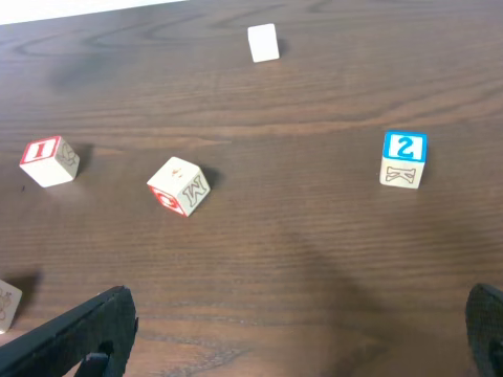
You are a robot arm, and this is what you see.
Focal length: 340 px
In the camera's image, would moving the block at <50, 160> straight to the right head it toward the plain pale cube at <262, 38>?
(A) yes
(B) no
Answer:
(A) yes
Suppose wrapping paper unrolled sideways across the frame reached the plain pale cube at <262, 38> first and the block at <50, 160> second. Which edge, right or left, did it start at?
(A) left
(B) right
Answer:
(B) right
